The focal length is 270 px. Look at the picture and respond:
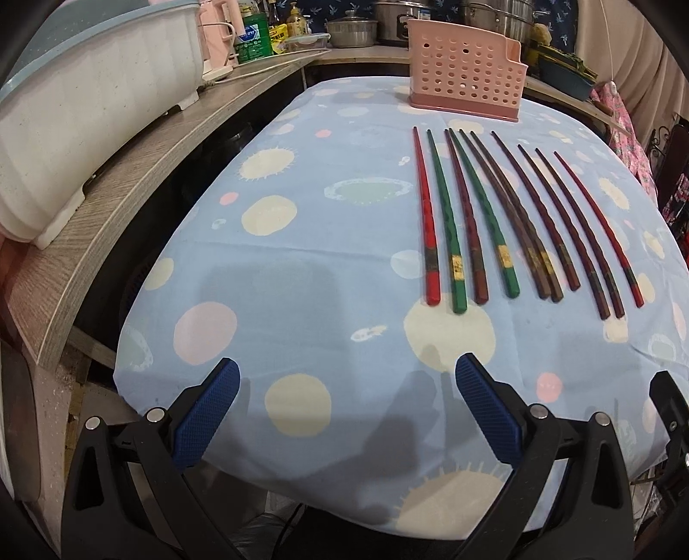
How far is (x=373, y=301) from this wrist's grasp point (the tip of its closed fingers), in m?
0.036

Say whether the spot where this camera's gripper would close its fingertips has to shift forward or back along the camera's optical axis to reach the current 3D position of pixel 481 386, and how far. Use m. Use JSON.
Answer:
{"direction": "back", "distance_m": 0.045}

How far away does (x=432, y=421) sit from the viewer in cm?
11.2

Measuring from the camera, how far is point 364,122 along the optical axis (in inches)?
11.64

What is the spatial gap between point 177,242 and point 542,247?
30.4cm

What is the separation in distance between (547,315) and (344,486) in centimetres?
15.5

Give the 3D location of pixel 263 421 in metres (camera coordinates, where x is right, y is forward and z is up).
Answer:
(-0.042, 0.118, -0.073)

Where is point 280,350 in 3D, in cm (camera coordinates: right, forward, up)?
(-3.6, 14.1, -4.0)

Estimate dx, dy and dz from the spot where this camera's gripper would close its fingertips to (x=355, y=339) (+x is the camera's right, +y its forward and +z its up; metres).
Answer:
(0.006, 0.011, 0.002)

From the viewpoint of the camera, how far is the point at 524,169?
22.4 cm

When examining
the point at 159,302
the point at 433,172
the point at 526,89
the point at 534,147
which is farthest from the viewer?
the point at 526,89

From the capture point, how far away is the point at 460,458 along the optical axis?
0.323ft

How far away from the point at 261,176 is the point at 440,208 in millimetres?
173

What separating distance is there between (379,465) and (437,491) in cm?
3.3

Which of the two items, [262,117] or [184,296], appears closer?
[184,296]

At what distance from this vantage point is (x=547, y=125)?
0.310 metres

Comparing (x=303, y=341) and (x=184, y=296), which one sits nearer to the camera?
(x=303, y=341)

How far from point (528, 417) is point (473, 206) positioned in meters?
0.174

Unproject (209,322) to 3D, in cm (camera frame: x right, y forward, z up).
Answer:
(-8.8, 15.5, -2.8)

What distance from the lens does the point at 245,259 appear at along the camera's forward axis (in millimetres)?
182

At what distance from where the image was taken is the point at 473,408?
3.59 inches

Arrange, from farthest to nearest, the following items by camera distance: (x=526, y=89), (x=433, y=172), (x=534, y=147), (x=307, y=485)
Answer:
(x=526, y=89) → (x=534, y=147) → (x=433, y=172) → (x=307, y=485)

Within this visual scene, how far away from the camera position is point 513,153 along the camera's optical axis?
243mm

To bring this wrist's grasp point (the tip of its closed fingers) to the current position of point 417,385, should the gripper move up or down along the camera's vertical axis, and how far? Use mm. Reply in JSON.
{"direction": "down", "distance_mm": 19}

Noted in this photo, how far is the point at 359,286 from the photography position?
161 millimetres

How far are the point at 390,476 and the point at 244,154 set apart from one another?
0.337m

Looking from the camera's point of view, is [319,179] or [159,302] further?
[319,179]
